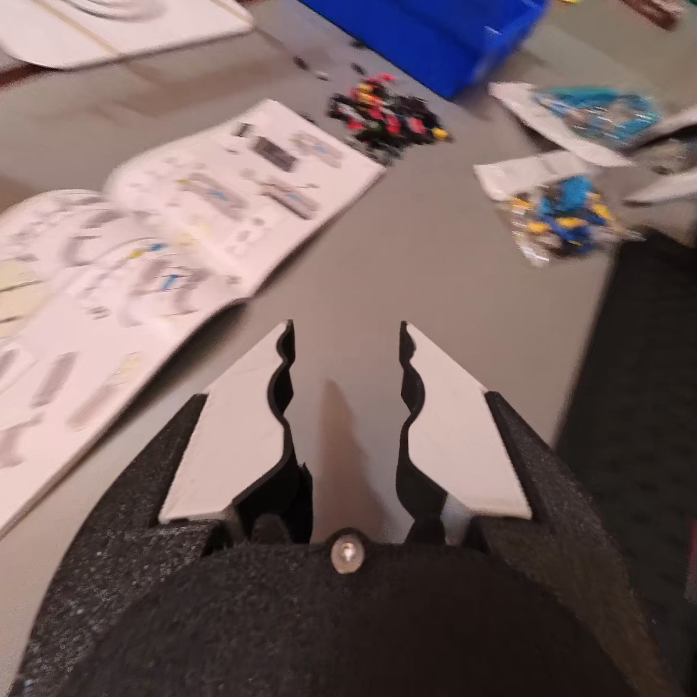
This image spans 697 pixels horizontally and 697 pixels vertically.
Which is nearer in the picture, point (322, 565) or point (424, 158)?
point (322, 565)

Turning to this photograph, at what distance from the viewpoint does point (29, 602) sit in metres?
0.137

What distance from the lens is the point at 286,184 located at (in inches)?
10.21

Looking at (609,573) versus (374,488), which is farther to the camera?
(374,488)

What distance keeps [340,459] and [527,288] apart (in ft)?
0.734

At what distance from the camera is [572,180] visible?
31.4cm

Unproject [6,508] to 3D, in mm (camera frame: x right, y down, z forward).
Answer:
(-160, 75, 146)

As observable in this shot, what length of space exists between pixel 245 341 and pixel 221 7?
39.6 centimetres

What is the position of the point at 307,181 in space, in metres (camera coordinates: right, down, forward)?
(-0.035, -0.143, 0.269)

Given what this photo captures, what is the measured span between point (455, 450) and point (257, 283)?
0.180 m

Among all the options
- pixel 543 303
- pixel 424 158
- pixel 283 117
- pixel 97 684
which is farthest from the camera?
pixel 424 158

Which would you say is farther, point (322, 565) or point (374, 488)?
point (374, 488)

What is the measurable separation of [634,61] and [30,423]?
0.951 m

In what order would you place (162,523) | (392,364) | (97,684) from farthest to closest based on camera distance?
(392,364) → (162,523) → (97,684)

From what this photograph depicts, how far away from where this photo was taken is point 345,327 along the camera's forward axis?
224 millimetres

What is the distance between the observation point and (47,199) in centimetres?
19.1

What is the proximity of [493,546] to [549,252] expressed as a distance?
323mm

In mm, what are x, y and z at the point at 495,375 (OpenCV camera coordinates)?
(112, 21, 234)

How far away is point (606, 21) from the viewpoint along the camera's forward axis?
1.986 ft

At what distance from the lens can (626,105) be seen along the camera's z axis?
1.292 ft

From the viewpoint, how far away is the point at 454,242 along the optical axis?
0.920 ft

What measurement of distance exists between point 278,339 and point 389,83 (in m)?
0.393

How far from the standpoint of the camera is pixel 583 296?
287mm
